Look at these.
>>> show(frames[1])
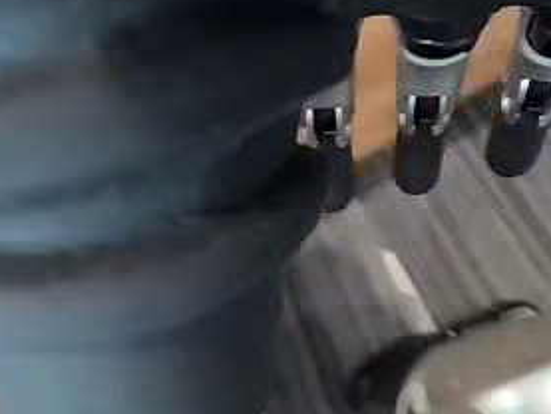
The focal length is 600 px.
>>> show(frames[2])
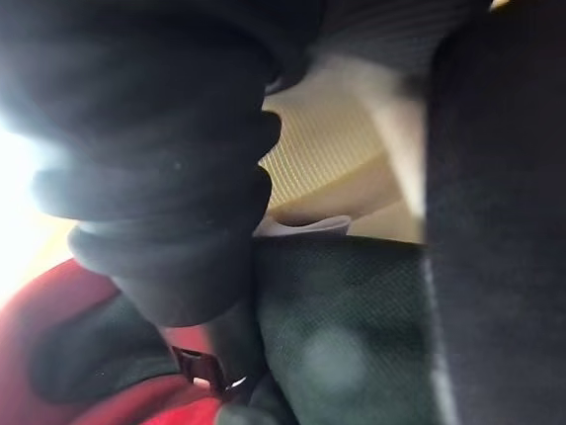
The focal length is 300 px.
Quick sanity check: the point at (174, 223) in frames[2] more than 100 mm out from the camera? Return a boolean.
False
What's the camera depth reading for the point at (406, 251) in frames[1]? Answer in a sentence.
Relative to the camera, the point at (406, 251) in frames[1] sits at a depth of 586 mm.
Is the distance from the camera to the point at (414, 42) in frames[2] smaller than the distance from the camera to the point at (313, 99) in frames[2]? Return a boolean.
True
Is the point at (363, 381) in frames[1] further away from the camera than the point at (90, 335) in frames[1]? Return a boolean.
True
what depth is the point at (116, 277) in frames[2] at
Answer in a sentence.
The camera is separated from the point at (116, 277) in frames[2] by 66 mm.
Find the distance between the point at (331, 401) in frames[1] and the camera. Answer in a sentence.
Measured from the camera, the point at (331, 401) in frames[1] is 572 mm away.
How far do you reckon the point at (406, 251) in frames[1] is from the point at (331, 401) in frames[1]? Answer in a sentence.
A string stretched from the point at (406, 251) in frames[1] to the point at (331, 401) in frames[1] would measure 164 mm.
